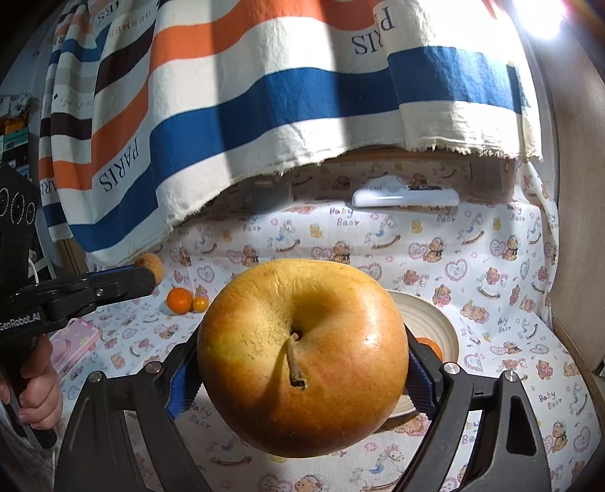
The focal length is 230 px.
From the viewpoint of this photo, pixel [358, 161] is 38.7 cm away.
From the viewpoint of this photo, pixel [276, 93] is 19.7 cm away.
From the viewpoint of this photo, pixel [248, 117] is 23.2 cm away.
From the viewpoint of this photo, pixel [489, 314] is 25.1 cm away.
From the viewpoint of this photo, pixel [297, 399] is 6.1 cm away.
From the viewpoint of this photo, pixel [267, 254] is 33.7 cm away.
